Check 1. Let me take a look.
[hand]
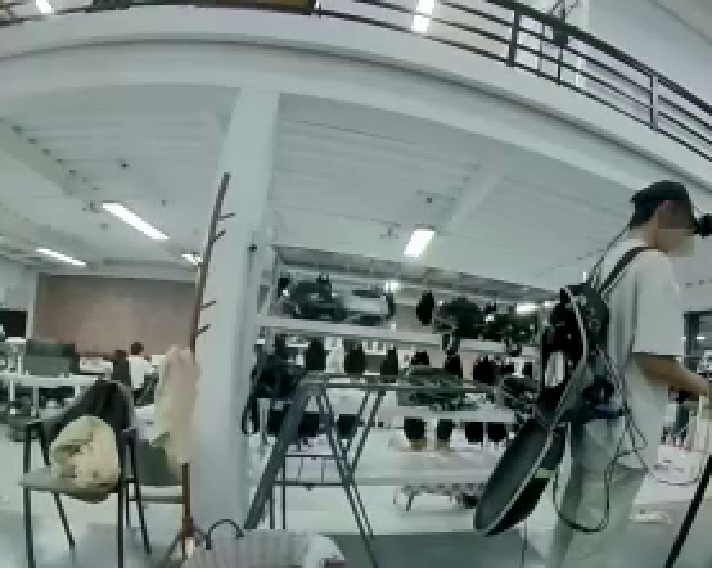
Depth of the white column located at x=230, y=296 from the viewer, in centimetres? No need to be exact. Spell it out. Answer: two hundred twelve centimetres
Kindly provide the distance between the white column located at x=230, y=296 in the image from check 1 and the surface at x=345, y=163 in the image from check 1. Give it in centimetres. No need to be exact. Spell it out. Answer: one hundred ninety-five centimetres
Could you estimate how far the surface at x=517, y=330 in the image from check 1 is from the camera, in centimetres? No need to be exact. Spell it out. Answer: two hundred twenty-six centimetres
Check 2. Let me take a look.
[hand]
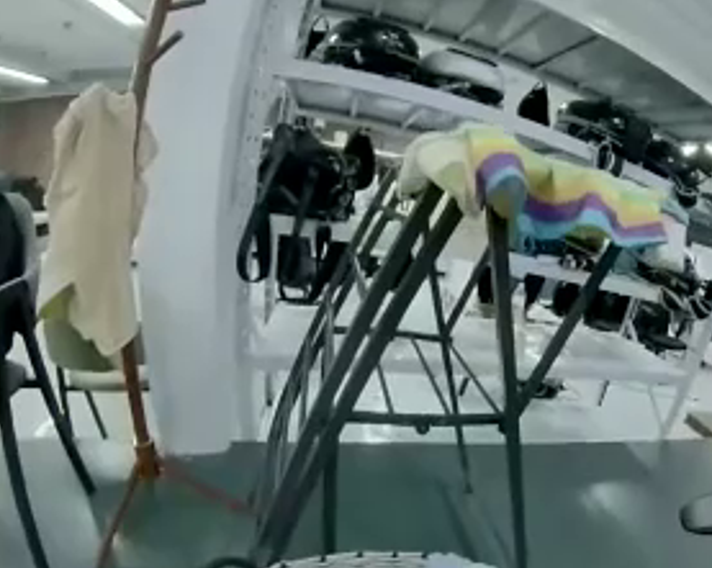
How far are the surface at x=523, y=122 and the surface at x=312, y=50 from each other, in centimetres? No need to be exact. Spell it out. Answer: ninety-nine centimetres
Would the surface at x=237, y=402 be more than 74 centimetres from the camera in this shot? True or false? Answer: true
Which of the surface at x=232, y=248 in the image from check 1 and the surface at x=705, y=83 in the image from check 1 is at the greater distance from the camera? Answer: the surface at x=705, y=83 in the image from check 1
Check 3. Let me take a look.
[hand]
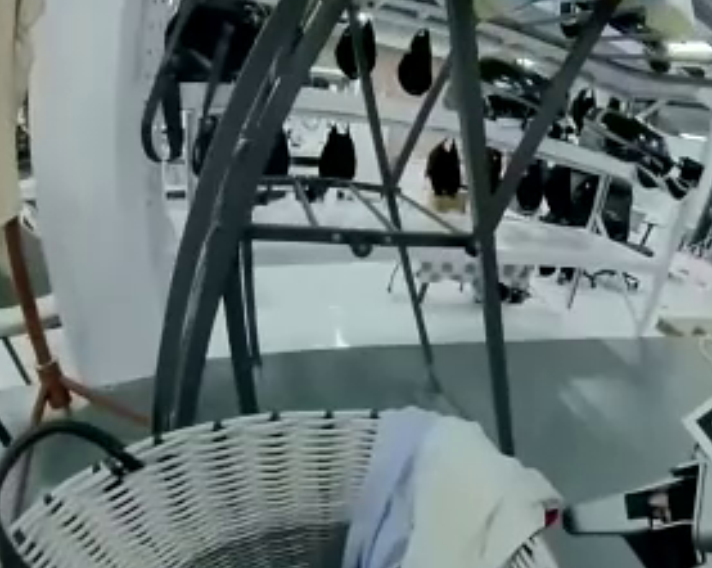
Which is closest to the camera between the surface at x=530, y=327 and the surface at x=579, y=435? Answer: the surface at x=579, y=435
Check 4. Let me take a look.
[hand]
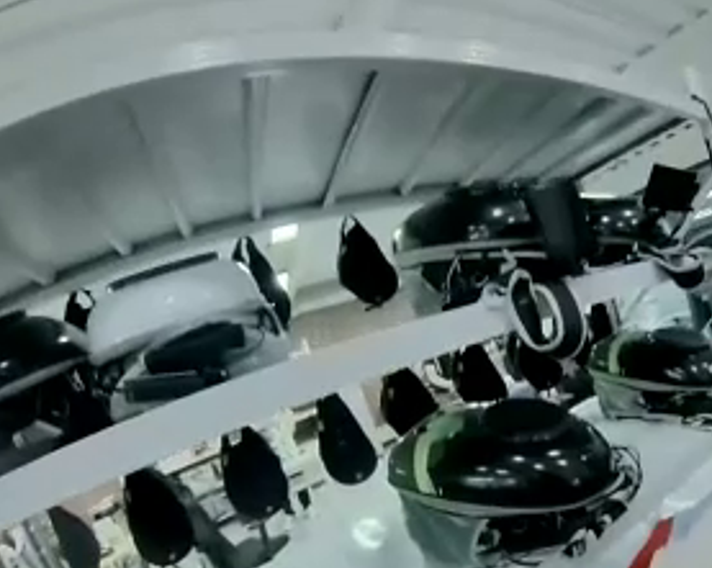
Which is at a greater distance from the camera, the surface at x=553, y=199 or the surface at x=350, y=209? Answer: the surface at x=350, y=209
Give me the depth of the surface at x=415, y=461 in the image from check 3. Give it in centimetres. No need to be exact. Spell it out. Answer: thirty-one centimetres
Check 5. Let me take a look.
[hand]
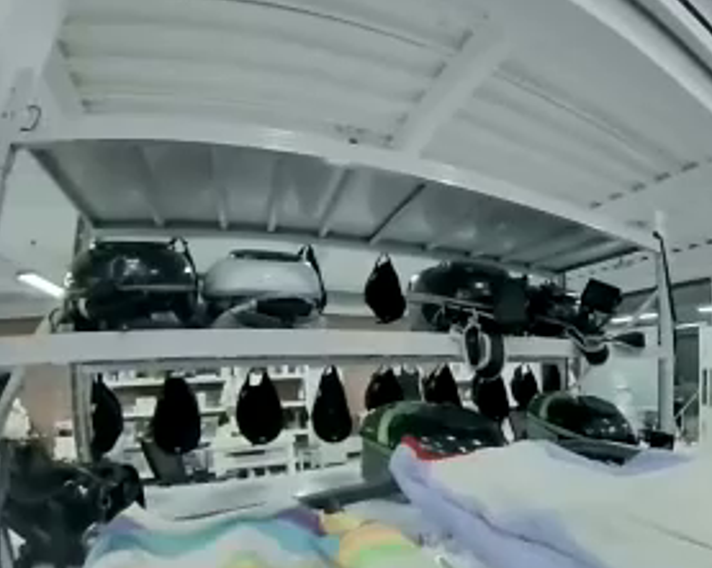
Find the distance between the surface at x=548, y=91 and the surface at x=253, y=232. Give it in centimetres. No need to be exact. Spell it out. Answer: one hundred seventy-nine centimetres
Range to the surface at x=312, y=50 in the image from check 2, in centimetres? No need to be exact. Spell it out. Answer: one hundred sixty-eight centimetres
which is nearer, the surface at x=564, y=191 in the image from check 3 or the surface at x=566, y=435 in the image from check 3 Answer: the surface at x=566, y=435 in the image from check 3
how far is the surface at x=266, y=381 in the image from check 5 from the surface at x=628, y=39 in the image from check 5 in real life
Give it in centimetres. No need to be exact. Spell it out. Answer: one hundred ninety-one centimetres
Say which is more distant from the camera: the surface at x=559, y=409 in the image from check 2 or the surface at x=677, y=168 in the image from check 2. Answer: the surface at x=559, y=409 in the image from check 2
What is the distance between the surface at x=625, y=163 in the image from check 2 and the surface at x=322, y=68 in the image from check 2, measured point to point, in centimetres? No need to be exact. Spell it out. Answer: one hundred two centimetres
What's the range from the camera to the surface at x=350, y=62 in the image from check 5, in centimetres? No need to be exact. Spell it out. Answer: two hundred nine centimetres
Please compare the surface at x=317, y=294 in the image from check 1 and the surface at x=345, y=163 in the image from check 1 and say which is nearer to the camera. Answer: the surface at x=317, y=294 in the image from check 1
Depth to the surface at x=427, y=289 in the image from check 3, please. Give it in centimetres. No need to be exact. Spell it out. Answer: two hundred thirty-nine centimetres
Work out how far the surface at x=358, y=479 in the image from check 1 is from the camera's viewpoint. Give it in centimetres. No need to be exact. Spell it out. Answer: two hundred three centimetres
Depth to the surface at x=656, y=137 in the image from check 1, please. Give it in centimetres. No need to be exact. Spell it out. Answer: two hundred thirty-one centimetres
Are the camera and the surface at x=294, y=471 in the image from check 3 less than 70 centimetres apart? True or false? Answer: true
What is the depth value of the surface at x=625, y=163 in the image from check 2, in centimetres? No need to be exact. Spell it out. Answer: one hundred seventeen centimetres
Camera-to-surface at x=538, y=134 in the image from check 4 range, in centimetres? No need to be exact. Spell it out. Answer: ninety-eight centimetres
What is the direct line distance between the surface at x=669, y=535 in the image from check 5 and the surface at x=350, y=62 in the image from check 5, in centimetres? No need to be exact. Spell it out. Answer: two hundred thirty-five centimetres
